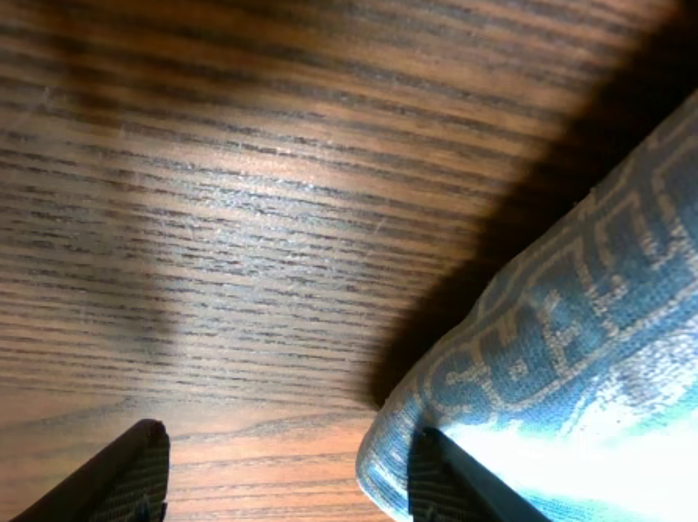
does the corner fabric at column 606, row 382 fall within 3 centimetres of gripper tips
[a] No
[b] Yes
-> [a] No
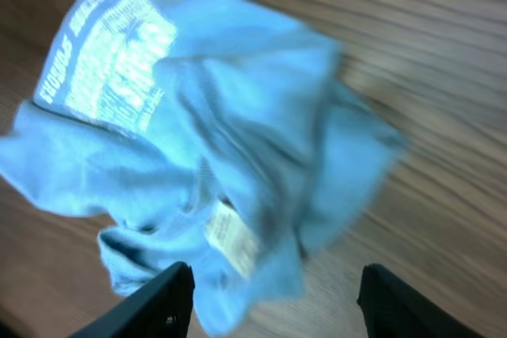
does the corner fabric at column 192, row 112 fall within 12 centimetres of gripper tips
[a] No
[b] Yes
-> [b] Yes
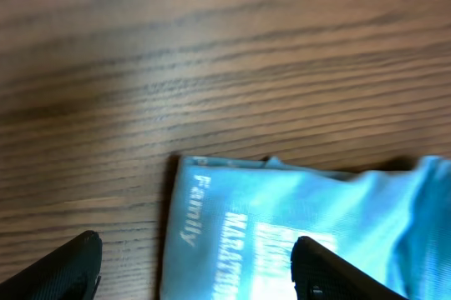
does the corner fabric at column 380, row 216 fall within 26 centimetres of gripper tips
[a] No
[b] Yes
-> [b] Yes
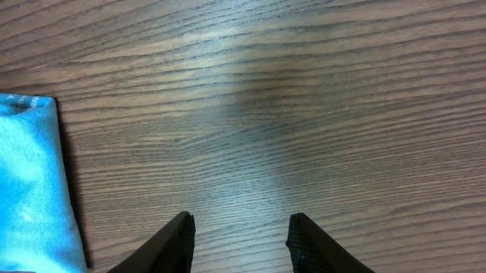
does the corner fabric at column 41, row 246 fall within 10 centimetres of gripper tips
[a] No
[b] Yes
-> [a] No
